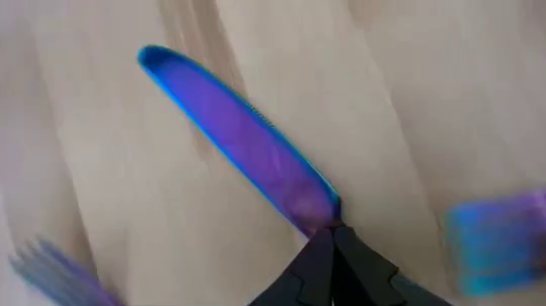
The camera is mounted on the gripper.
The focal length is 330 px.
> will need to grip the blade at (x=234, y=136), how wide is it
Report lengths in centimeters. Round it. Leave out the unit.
2
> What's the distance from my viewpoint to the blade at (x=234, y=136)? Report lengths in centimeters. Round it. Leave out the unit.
11
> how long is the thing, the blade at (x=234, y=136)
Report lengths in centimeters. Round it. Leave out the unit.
9
